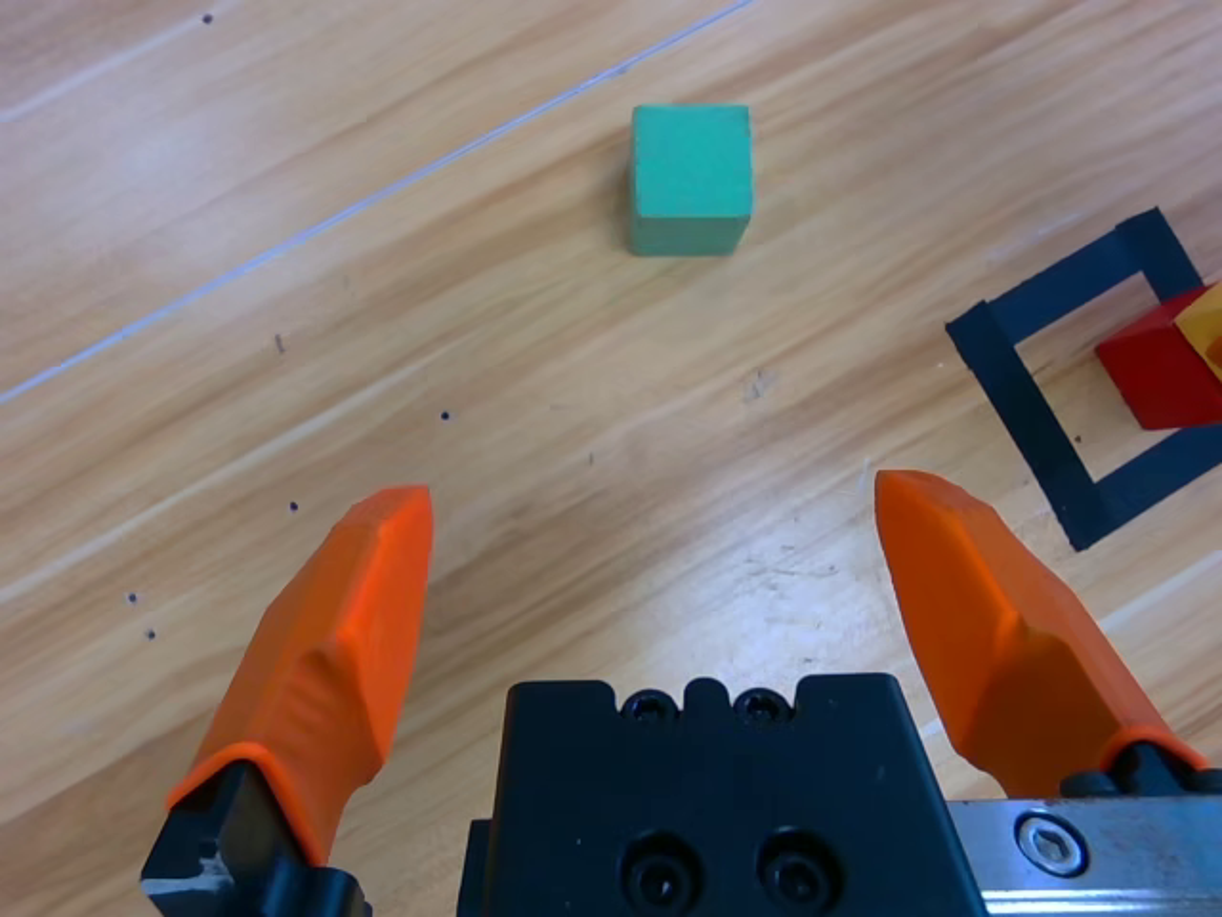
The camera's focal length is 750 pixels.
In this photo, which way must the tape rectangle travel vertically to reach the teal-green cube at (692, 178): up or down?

up

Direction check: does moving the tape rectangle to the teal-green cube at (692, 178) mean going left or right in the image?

left

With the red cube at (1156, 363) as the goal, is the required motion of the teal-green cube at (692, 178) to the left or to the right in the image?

right

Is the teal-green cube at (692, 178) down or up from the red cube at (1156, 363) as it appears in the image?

up

